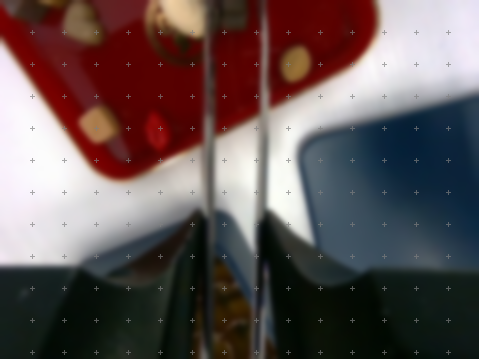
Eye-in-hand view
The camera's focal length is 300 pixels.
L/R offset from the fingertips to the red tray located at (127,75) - left 0.084 m
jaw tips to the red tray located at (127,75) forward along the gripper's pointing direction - 0.130 m
